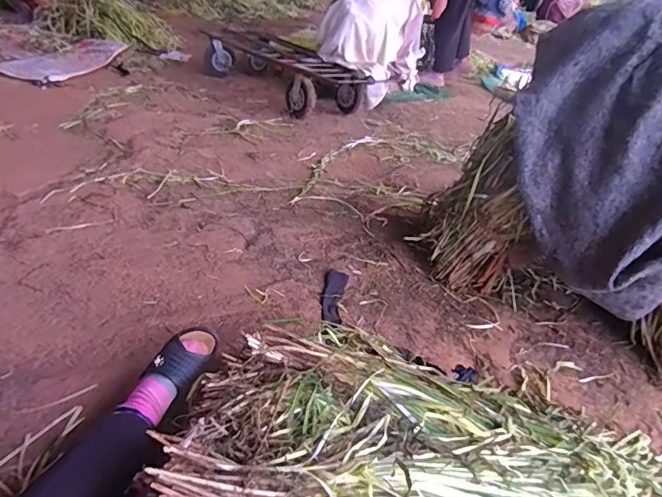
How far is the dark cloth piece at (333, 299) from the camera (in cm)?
120.8
